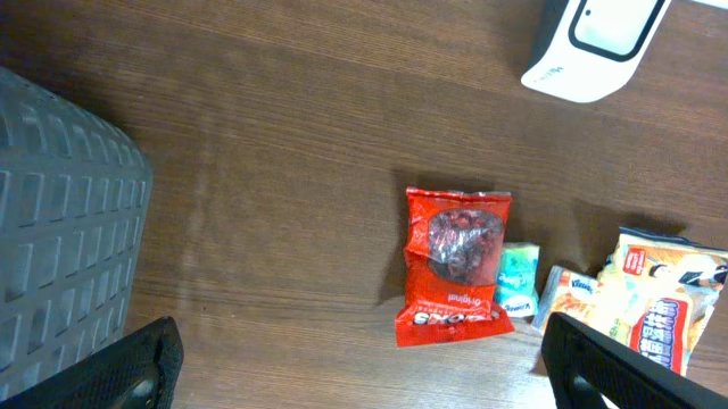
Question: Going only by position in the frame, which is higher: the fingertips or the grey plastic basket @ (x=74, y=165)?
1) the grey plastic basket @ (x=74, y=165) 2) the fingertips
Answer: 1

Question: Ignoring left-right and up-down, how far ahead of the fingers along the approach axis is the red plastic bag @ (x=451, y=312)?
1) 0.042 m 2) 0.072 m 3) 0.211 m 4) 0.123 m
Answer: 3

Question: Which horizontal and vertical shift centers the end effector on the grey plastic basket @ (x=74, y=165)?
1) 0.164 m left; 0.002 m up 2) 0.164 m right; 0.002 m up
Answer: 1

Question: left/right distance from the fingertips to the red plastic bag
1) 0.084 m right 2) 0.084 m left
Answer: 1

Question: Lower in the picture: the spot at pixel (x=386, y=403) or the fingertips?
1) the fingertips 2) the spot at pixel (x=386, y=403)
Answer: 2

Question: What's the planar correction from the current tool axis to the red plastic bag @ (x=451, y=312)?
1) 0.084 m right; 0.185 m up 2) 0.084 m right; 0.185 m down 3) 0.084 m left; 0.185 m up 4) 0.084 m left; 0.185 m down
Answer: 2

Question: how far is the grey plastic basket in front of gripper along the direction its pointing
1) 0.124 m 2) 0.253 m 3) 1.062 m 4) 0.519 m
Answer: 1

